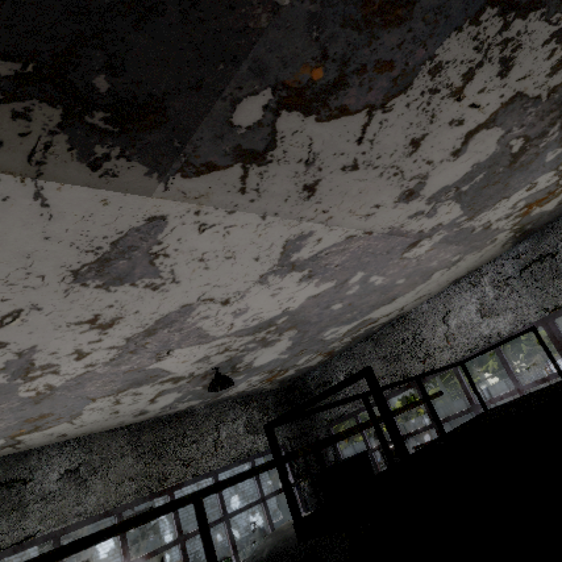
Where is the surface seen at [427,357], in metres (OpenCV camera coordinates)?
(4.14, 2.13, 11.53)

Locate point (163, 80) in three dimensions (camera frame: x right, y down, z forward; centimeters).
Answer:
(-78, -136, 292)

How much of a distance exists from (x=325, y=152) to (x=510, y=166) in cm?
336

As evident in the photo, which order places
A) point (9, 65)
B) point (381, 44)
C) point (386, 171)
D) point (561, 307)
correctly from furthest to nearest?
point (561, 307)
point (386, 171)
point (381, 44)
point (9, 65)

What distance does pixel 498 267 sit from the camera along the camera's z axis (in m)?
10.0

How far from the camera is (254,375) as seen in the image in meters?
12.2

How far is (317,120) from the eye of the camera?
3.70 meters

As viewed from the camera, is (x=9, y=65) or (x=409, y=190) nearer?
(x=9, y=65)

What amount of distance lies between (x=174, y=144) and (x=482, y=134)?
3.59m

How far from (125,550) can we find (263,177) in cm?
1016

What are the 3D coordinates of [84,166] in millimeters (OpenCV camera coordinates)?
(-1473, -886, 3407)

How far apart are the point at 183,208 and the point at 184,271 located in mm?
1321

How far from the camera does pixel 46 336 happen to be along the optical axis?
5754 mm

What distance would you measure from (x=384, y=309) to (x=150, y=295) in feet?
22.1

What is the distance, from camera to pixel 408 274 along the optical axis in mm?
8745

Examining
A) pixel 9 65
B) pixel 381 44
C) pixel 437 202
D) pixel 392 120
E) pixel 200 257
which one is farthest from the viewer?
pixel 437 202

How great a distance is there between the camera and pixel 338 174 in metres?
4.56

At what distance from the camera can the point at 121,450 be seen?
11.5 metres

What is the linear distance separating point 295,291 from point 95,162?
174 inches

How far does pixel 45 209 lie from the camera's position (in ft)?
12.2

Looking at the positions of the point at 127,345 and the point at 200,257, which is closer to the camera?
the point at 200,257

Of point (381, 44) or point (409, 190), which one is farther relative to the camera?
point (409, 190)

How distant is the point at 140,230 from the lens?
4.37 meters
